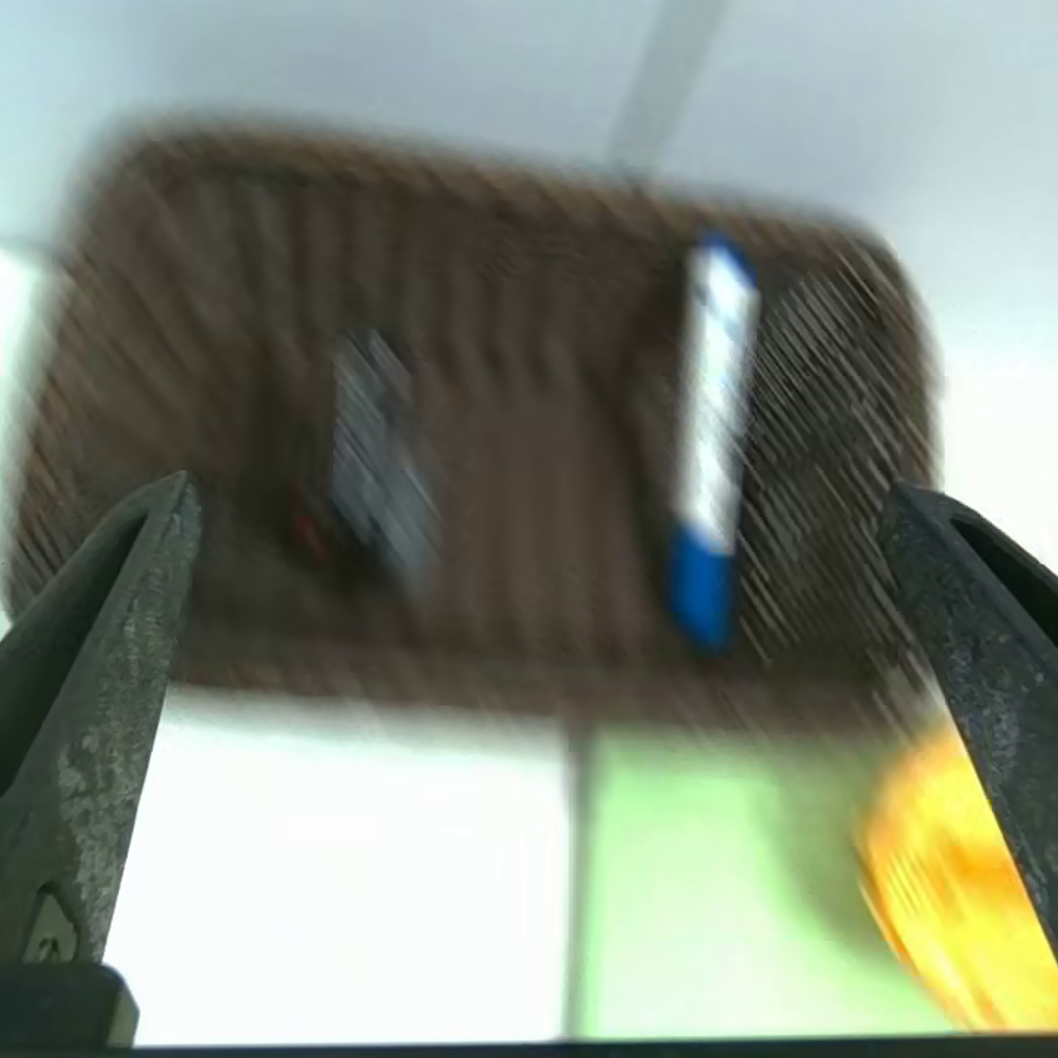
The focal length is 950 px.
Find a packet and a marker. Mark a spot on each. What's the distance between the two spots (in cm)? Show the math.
Packet: pixel (379, 463), depth: about 39.7 cm
Marker: pixel (714, 428), depth: about 36.3 cm
Offset across the image: about 13.2 cm
Depth offset = 39.7 - 36.3 = 3.4 cm
Straight-line distance = sqrt(offset across the image^2 + depth offset^2) = sqrt(13.2^2 + 3.4^2) = 13.6 cm
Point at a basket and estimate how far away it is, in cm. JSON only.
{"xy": [857, 369], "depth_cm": 35.2}
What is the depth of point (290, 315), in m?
0.406
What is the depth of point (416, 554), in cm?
38.7
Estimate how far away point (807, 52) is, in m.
0.292
